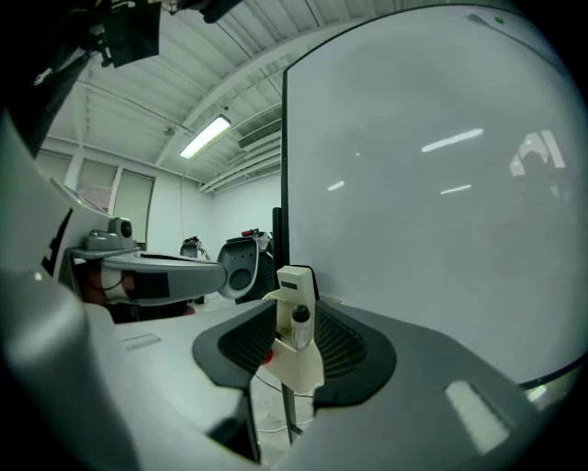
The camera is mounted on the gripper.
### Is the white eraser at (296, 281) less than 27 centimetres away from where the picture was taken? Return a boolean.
true

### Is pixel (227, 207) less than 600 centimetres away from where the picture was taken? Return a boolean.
true

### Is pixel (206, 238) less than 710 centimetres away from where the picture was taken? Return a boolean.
true

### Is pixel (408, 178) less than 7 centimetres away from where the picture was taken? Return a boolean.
false

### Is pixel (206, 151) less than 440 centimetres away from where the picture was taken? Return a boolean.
true

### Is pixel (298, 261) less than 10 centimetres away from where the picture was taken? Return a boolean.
false

